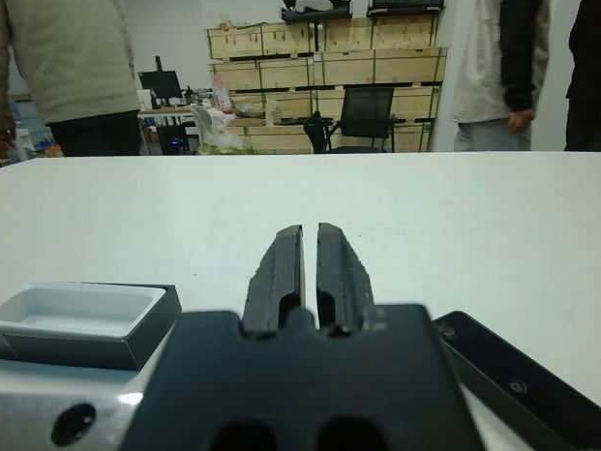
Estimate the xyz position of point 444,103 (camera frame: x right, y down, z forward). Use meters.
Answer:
(1.198, -1.015, 2.415)

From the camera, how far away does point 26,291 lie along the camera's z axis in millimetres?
180

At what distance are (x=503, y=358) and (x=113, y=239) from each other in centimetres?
33.9

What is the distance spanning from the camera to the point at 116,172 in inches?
23.15

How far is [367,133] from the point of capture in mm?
2493

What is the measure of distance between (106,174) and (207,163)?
0.620ft

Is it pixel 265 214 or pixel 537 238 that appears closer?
pixel 537 238

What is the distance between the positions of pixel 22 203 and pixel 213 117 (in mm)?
2666

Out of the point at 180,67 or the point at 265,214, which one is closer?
the point at 265,214

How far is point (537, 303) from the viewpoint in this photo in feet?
0.580

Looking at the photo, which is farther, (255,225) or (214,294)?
(255,225)

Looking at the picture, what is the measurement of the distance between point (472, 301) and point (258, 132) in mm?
2927

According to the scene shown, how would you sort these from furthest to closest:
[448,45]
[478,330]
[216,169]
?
[448,45] → [216,169] → [478,330]

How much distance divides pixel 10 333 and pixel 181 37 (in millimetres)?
4261

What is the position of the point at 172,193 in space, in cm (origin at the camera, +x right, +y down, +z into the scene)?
(-19.2, -4.8, 44.3)

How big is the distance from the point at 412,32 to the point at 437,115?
70.4 cm

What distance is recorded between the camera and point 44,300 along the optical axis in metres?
0.181

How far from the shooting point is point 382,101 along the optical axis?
2362 millimetres

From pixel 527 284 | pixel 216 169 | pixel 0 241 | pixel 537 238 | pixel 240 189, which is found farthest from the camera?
pixel 216 169

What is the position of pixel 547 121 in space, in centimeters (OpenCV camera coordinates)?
(119.9, -50.7, 137.5)

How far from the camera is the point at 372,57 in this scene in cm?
253.8

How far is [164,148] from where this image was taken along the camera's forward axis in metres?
3.692

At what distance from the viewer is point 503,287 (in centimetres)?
19.4
